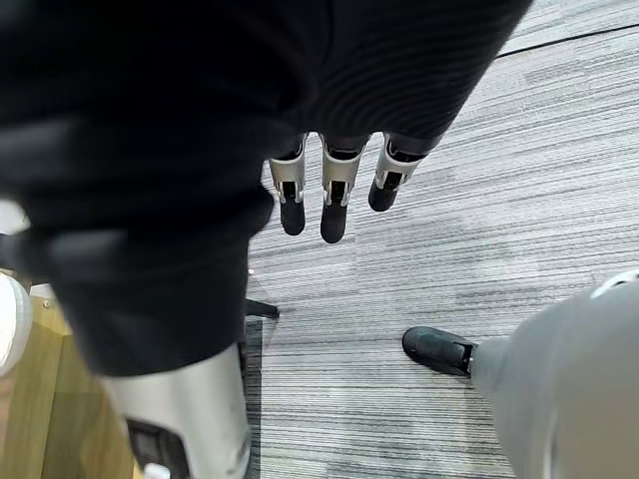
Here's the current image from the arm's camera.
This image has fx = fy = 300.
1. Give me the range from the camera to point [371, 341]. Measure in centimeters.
Approximately 58.9 cm.
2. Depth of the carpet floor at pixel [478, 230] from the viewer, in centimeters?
Approximately 57.0 cm.
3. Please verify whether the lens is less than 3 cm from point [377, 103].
No.
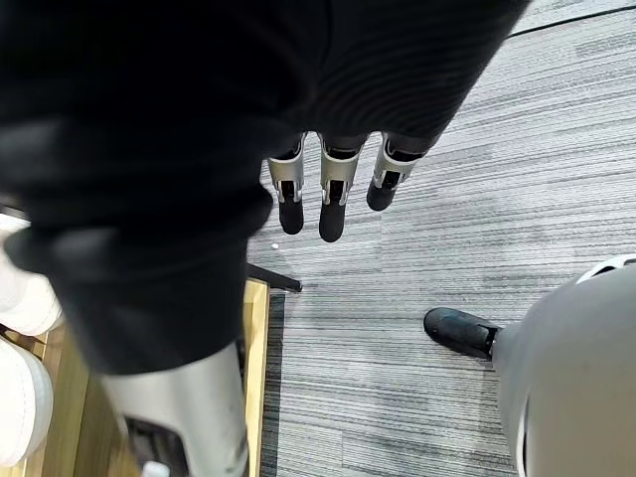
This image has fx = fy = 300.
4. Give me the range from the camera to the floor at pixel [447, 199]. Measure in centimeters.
Approximately 59.6 cm.
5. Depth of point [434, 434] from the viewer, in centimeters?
Approximately 52.4 cm.
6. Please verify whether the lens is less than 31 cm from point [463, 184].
No.
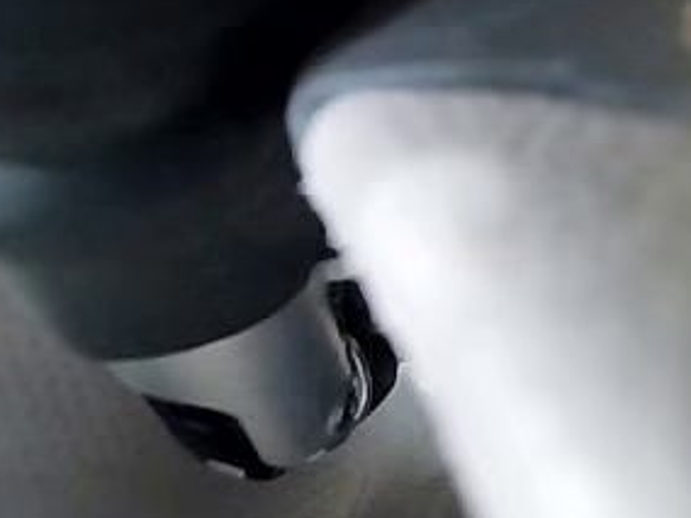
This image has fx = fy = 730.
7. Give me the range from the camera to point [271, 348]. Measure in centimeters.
Approximately 6.4 cm.
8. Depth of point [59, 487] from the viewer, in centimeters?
Approximately 7.5 cm.
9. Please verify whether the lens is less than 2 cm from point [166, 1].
No.
